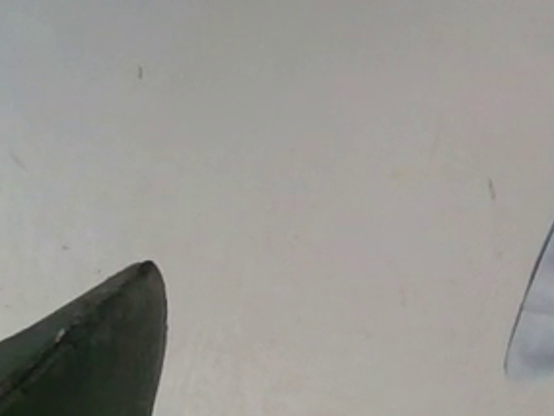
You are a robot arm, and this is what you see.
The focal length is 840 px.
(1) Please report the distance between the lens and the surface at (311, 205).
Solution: 0.246 m
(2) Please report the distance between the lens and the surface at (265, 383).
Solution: 0.253 m
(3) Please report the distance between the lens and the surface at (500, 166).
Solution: 0.282 m
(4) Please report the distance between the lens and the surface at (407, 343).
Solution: 0.279 m
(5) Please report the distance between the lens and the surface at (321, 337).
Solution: 0.260 m
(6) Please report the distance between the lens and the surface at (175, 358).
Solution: 0.235 m
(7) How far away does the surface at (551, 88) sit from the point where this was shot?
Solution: 0.285 m
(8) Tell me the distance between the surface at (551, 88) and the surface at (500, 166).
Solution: 0.034 m
